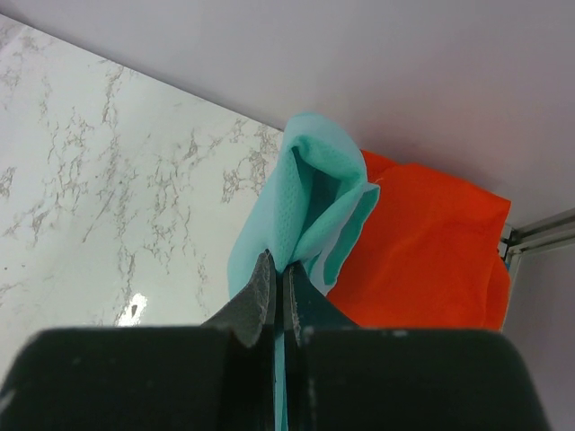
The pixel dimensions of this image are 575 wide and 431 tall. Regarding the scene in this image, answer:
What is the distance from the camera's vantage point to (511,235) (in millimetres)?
514

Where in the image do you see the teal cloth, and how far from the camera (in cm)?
(310, 203), 13.3 cm

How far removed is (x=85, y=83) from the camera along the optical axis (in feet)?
1.809

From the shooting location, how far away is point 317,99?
0.442 meters

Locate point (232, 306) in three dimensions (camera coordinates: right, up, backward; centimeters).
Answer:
(-1.4, -2.4, -9.3)

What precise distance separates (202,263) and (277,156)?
189 mm

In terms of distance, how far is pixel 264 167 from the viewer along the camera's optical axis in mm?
521

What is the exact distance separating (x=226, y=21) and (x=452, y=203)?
0.325 metres

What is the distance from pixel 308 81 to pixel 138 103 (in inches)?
11.23

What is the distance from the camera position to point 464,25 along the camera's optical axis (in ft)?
0.913

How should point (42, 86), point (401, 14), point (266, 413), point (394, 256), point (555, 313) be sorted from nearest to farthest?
1. point (266, 413)
2. point (401, 14)
3. point (394, 256)
4. point (555, 313)
5. point (42, 86)

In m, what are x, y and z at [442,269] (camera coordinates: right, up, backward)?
(0.167, -0.057, -0.373)

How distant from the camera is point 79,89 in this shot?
54.8 cm

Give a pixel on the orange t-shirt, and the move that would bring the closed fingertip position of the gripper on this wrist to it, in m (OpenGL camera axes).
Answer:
(423, 250), offset (0.151, -0.017, -0.229)

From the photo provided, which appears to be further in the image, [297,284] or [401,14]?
[401,14]

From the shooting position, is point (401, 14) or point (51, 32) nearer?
point (401, 14)

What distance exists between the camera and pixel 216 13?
385 millimetres

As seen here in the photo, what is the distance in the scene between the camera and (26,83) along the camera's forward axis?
548 millimetres

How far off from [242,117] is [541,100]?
380mm
